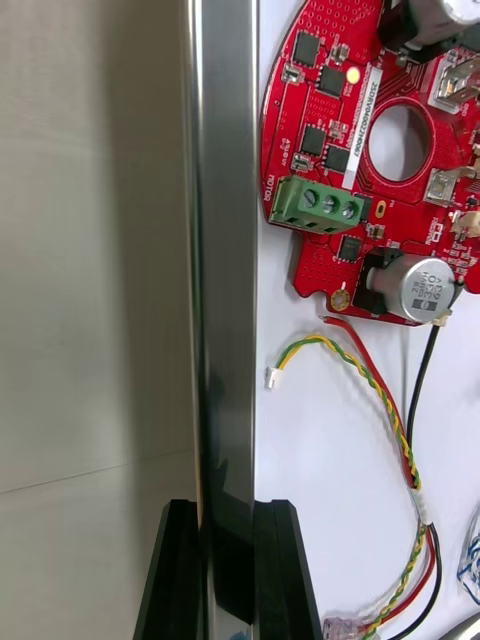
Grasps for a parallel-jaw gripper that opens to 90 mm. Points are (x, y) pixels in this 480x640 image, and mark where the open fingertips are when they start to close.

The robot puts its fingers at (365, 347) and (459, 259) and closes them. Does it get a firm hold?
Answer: Yes

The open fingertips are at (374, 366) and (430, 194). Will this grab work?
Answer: Yes

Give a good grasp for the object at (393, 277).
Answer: [[388, 346], [428, 220]]

